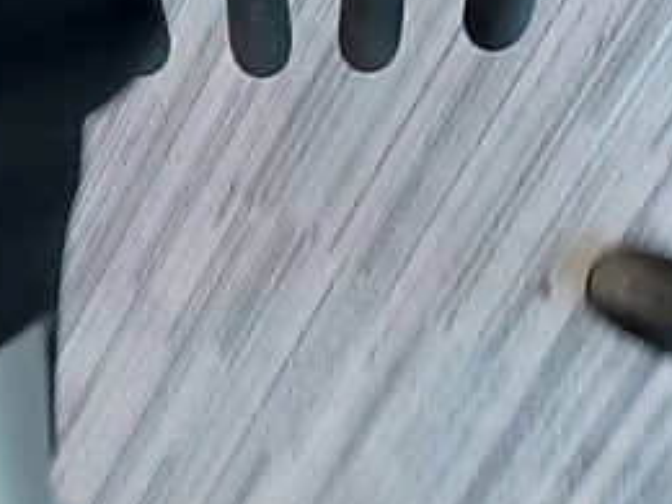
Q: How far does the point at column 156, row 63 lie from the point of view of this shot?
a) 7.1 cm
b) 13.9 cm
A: a)
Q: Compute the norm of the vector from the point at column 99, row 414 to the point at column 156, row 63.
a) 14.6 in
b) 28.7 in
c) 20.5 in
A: b)
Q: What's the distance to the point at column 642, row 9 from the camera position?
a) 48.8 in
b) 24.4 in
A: b)
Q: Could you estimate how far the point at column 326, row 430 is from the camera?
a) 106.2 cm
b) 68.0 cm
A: b)
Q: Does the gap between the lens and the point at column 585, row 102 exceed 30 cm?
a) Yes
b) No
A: a)
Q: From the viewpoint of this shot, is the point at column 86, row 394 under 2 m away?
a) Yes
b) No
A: a)
